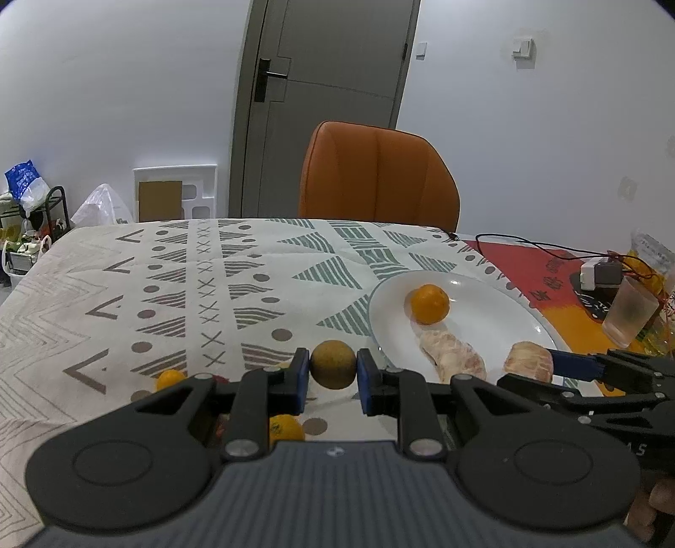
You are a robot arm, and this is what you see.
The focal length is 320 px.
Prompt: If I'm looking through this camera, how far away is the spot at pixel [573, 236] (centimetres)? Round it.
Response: Estimated at 74 centimetres.

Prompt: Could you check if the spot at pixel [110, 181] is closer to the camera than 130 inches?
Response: Yes

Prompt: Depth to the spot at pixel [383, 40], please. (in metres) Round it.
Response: About 1.32 metres.

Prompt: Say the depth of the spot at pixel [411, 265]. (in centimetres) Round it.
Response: 43 centimetres.

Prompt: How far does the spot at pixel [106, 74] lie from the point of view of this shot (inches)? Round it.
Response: Looks like 39 inches.

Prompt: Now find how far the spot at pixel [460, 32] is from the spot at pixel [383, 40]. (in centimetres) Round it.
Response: Approximately 48 centimetres.

